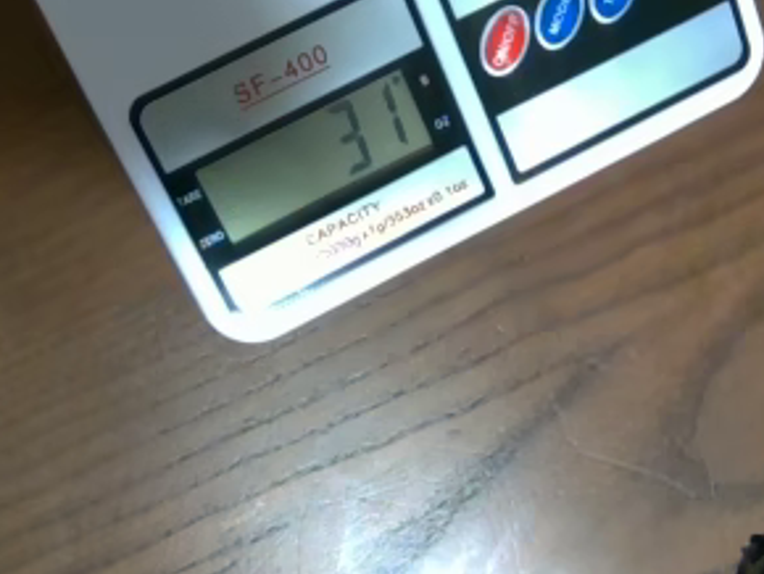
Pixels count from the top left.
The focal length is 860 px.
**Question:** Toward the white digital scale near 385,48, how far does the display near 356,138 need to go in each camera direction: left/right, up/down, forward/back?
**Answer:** right 0.6 cm, up 1.9 cm, back 0.3 cm

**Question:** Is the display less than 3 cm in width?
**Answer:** yes

